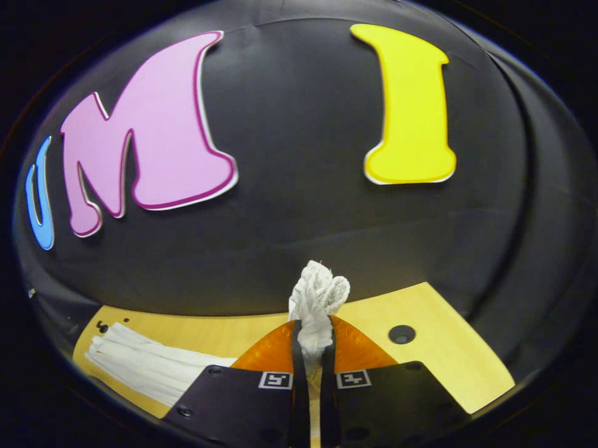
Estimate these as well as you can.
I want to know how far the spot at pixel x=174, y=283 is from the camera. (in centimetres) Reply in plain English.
Measured from the camera, the spot at pixel x=174, y=283 is 36 centimetres away.

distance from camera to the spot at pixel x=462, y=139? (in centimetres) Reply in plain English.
The camera is separated from the spot at pixel x=462, y=139 by 24 centimetres.

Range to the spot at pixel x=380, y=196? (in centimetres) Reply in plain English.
The camera sees the spot at pixel x=380, y=196 at a depth of 30 centimetres.

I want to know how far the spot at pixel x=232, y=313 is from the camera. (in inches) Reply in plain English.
The camera is separated from the spot at pixel x=232, y=313 by 17 inches.

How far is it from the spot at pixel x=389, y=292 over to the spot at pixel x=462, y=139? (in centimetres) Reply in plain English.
A straight line from the spot at pixel x=389, y=292 to the spot at pixel x=462, y=139 would be 43 centimetres long.

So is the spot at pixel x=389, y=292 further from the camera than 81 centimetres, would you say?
no

